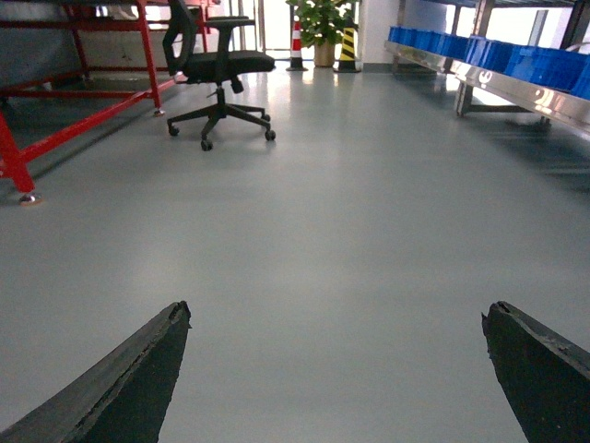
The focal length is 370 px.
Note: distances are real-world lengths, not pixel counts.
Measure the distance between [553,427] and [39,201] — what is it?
175.1 cm

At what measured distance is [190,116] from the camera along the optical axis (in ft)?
7.099

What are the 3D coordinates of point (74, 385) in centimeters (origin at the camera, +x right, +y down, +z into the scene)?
(-4.3, 2.9, 6.9)

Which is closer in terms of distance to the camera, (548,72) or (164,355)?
(164,355)

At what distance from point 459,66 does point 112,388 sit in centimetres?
266.1

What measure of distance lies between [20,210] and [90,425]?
1.671 meters

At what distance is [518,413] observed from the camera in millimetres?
88

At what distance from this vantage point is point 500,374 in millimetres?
93

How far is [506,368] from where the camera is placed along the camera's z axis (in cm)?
9.0

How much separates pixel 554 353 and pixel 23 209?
172.8 cm

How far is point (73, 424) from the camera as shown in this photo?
6.1cm

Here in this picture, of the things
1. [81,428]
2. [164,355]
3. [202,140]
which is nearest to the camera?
[81,428]

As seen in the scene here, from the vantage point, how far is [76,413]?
0.208 ft

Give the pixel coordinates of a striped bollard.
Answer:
[348,41]

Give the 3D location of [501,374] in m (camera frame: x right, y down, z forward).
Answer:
(0.050, 0.036, 0.093)

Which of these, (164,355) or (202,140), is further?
(202,140)

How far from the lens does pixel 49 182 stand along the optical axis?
1.604 meters

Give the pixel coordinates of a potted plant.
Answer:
(323, 28)

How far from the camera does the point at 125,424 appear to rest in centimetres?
7.3
